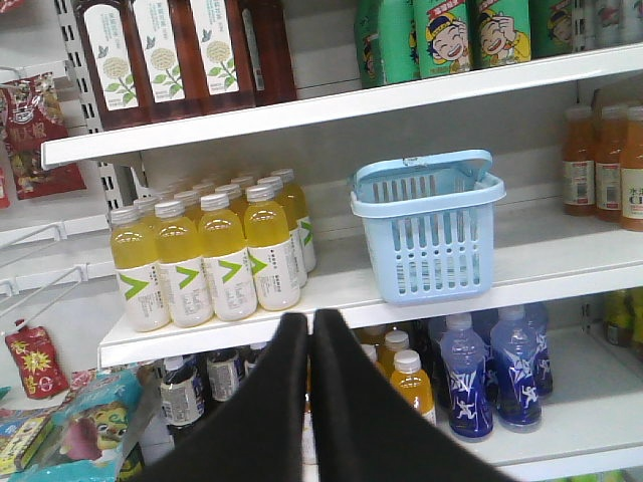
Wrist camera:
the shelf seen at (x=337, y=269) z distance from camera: 86.6 centimeters
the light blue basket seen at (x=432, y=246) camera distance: 65.0 centimeters
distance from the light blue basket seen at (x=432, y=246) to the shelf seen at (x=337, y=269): 24.9 centimeters
